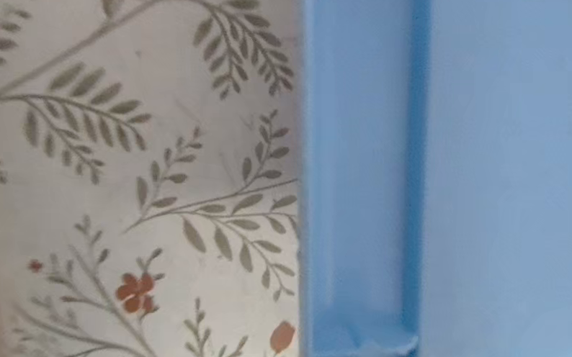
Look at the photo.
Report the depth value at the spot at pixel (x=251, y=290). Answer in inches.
5.9
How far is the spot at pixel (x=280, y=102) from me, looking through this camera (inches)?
5.7
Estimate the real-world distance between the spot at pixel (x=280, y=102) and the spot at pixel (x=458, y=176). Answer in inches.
2.4
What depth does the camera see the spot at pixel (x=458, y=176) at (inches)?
4.0
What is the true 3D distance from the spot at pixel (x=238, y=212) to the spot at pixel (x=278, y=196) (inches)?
0.5
